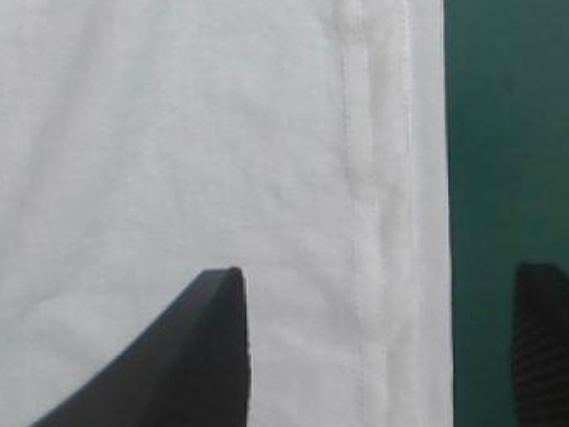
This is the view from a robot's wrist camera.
- If I'm looking through this camera, how far away is the T-shirt at <85, 2>?
- 24.6 centimetres
- Can you estimate how far the spot at <364, 424> is from the T-shirt at <85, 2>?
- 15.7 centimetres
- Say how far the spot at <38, 166> is from the spot at <0, 389>.
- 7.2 centimetres
- Give the depth of the spot at <0, 389> relative to the camera.
- 27.6 centimetres
- How far do you reckon the spot at <291, 40> is from the spot at <510, 239>?
- 9.1 centimetres
- distance from camera to the spot at <291, 40>?
- 24.4 centimetres
- What's the distance to the spot at <406, 270> from the camera position?
- 25.5 centimetres
- Please give distance of the spot at <406, 270> from the spot at <411, 305>.
- 1.1 centimetres
